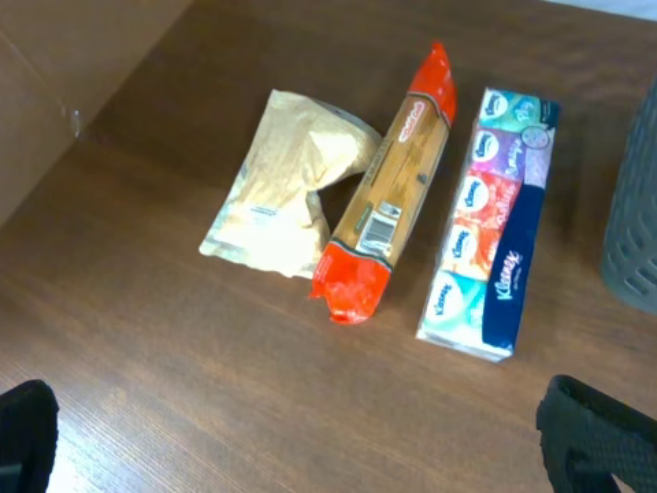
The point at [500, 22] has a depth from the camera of 0.58 m.
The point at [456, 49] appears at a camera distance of 0.57 m.
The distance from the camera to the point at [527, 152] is 0.42 m.
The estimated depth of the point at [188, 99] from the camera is 0.58 m.
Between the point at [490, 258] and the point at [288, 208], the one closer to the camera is the point at [490, 258].
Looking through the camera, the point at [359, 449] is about 0.38 m away.
